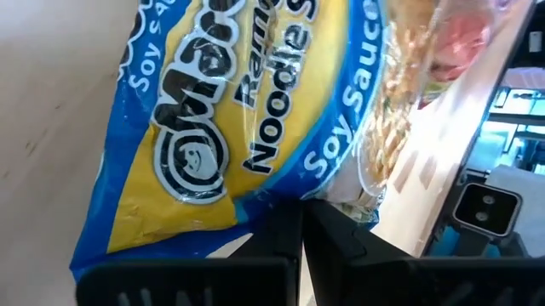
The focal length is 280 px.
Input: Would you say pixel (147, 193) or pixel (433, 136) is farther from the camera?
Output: Pixel (433, 136)
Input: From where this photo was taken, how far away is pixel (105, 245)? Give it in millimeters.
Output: 71 mm
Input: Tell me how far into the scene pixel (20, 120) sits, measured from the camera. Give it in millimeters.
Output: 63 mm
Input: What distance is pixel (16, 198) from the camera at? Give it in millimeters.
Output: 65 mm
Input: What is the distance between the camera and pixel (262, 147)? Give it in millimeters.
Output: 77 mm
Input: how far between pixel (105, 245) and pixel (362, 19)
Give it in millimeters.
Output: 95 mm
